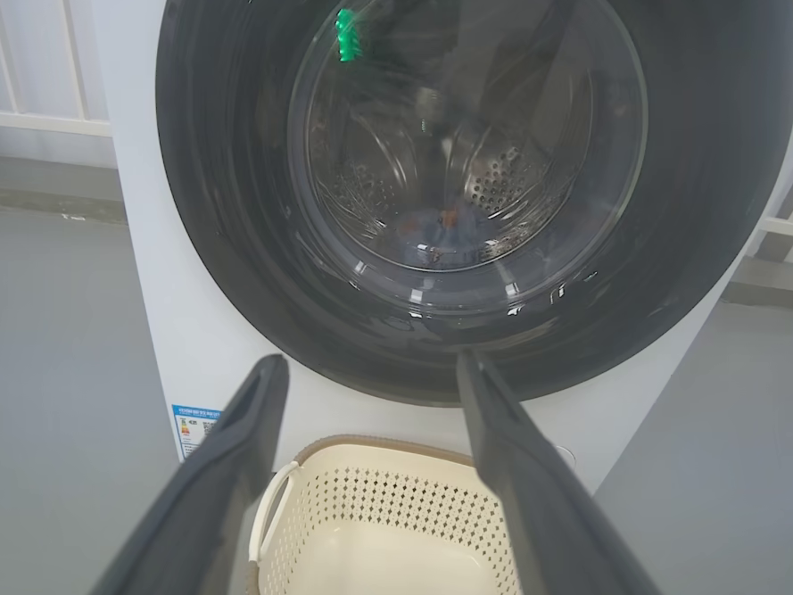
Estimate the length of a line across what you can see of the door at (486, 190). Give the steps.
True span ≈ 46.1 cm
Endpoints: (171, 190), (769, 190)
Span in pixels = 769 - 171 = 598 px
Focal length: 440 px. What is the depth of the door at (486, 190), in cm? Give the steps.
Depth = focal length × true span / span in pixels = 440 × 46.1 / 598 = 33.9 cm
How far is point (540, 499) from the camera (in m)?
0.068
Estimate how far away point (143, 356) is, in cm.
73.4
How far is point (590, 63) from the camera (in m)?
0.321
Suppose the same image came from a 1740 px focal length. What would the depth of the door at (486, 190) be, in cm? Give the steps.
Depth = focal length × true span / span in pixels = 1740 × 46.1 / 598 = 134.1 cm
